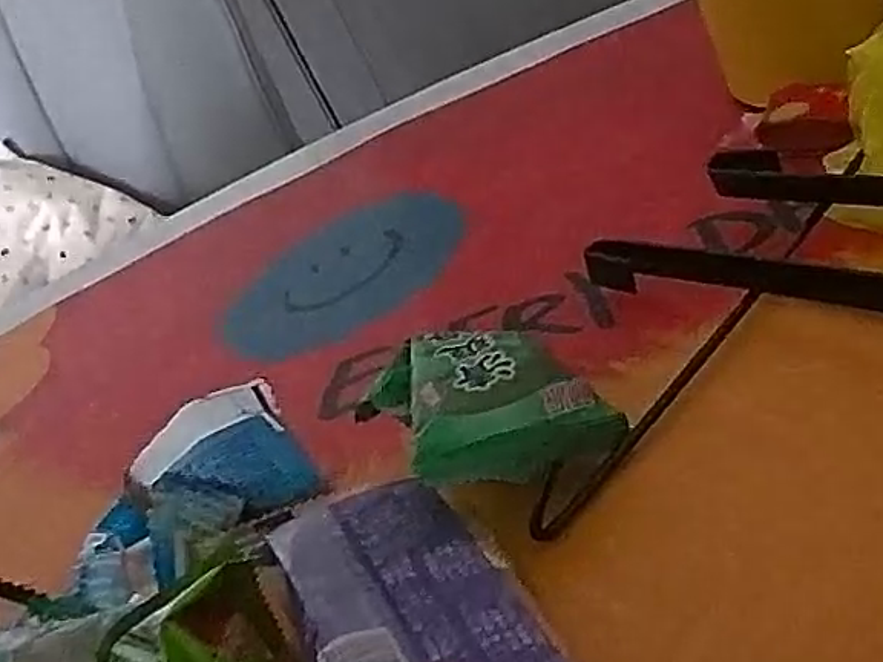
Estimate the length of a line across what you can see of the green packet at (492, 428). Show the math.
Actual span: about 3.5 cm
Endpoints: (492, 333), (492, 480)
Span in pixels = 480 - 333 = 147 px
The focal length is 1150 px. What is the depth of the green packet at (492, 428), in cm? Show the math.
Distance = focal length * actual span / span in pixels = 1150 * 3.5 / 147 = 27.4 cm
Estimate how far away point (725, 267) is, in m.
0.284
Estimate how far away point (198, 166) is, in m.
0.988
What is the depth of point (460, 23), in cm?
190.4
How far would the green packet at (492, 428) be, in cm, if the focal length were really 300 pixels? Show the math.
Distance = focal length * actual span / span in pixels = 300 * 3.5 / 147 = 7.1 cm
